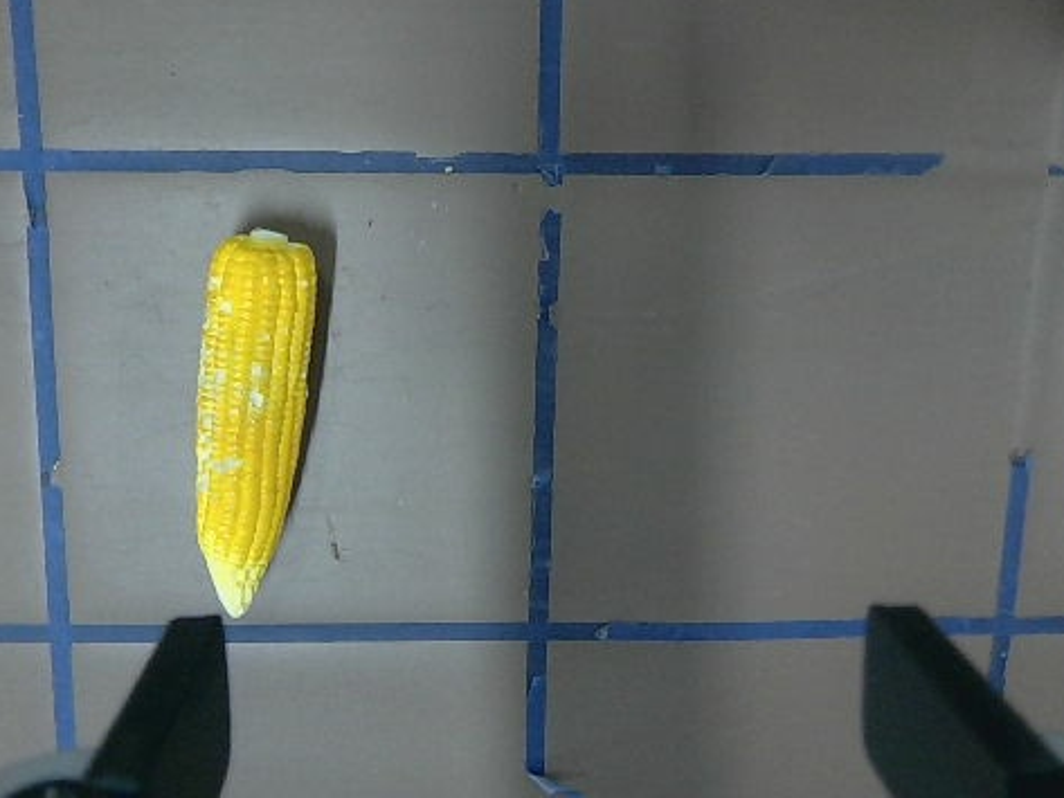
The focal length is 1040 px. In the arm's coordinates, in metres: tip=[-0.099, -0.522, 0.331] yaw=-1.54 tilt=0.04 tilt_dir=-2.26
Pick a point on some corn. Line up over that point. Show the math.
Corn: at (262, 275)
Going straight down, the gripper lands at: (464, 283)
Offset right in the image ≈ -0.089 m
Offset up in the image ≈ 0.013 m
Image right, in the arm's axes = (cos(yaw), sin(yaw)) = (cos(-1.54), sin(-1.54)) = (0.031, -1.000)
Image up, in the arm's axes = (-sin(yaw), cos(yaw)) = (1.000, 0.031)
Move = offset right × image right + offset up × image up = -0.089 × (0.031, -1.000) + 0.013 × (1.000, 0.031) = (0.010, 0.089) m
Goal = tip + move = (-0.099, -0.522) + (0.010, 0.089) = (-0.089, -0.433) m
Distance to move = √(0.010² + 0.089²) = 0.090 m
Lined up before the move (within 0.02 m)? 0.090 ≥ 0.02, so no
